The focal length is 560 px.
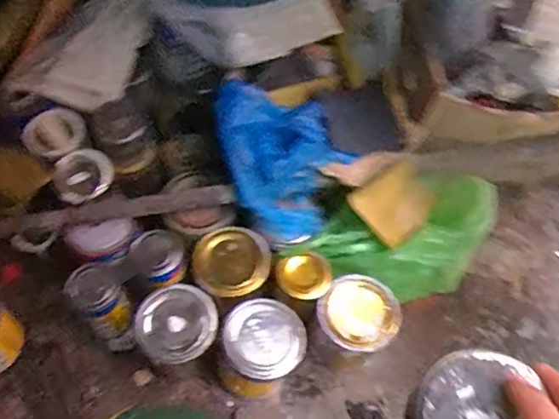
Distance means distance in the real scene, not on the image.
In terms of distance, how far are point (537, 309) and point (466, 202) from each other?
0.27 m

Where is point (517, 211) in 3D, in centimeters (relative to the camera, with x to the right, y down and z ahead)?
(40.5, 0.4, 96.2)

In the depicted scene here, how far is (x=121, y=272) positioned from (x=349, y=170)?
0.35 m

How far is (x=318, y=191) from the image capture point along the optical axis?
0.78 meters

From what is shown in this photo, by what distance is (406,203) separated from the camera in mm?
805

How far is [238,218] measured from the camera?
0.77 meters

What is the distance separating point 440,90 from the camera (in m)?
0.78

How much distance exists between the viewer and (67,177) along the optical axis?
29.02 inches

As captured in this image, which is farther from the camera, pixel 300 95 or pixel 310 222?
pixel 300 95

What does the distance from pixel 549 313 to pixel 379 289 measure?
32.7cm

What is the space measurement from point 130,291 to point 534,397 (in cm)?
57.6

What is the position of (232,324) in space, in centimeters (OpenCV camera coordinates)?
(-6.2, 15.1, 72.6)

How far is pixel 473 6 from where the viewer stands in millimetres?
730

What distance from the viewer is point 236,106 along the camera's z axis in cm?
73.2

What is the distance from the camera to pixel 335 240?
0.78 metres

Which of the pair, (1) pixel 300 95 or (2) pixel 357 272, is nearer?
(2) pixel 357 272

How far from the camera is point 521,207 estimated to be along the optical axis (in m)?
0.97

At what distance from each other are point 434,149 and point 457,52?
0.449ft

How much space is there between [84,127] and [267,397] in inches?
18.38

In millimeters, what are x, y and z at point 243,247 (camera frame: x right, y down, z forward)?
(-51, 53, 775)
